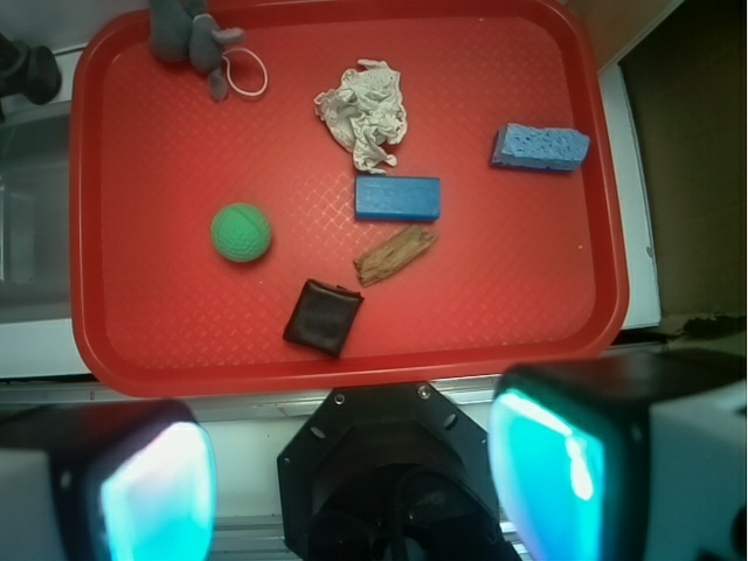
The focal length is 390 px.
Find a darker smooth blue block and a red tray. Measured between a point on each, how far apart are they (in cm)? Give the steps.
Darker smooth blue block: at (399, 196), depth ≈ 27.9 cm
Red tray: at (127, 291), depth ≈ 28.4 cm
Gap in the image plane ≈ 21.5 cm
Depth gap = 28.4 − 27.9 = 0.5 cm
Straight-line distance = √(gap in the image plane² + depth gap²) = √(21.5² + 0.5²) = 21.5 cm
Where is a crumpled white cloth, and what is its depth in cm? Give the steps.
Position in the image: (364, 110)
Opposite edges: (343, 73), (395, 144)
Span in pixels = √((395 − 343)² + (144 − 73)²) = 88 px
True span ≈ 6.6 cm
Depth = focal length × true span / span in pixels = 390 × 6.6 / 88 = 29.2 cm
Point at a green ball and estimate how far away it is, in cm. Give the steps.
Position in the image: (242, 231)
Opposite edges: (210, 233), (271, 233)
Span in pixels = 271 − 210 = 61 px
True span ≈ 4.1 cm
Depth = focal length × true span / span in pixels = 390 × 4.1 / 61 = 26.2 cm
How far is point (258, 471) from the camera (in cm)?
28.0
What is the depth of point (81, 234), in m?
0.274
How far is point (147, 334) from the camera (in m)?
0.283
